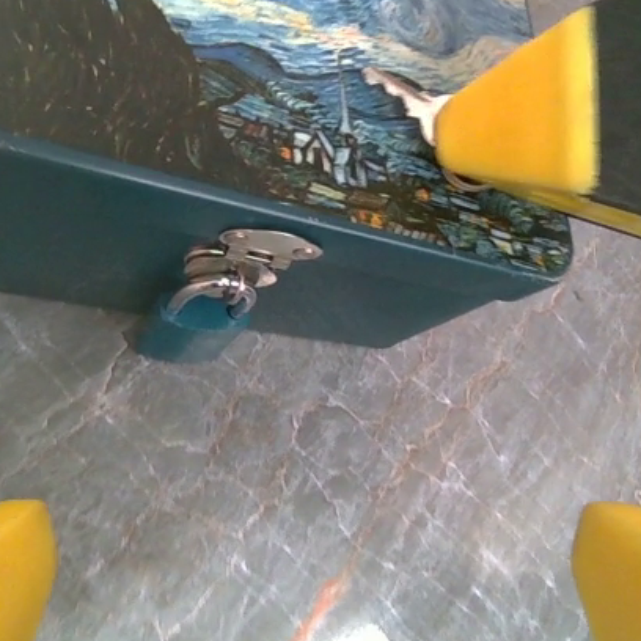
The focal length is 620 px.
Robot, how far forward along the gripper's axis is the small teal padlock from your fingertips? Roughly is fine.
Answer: 7 centimeters forward.
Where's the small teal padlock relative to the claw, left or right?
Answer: Left for the small teal padlock.
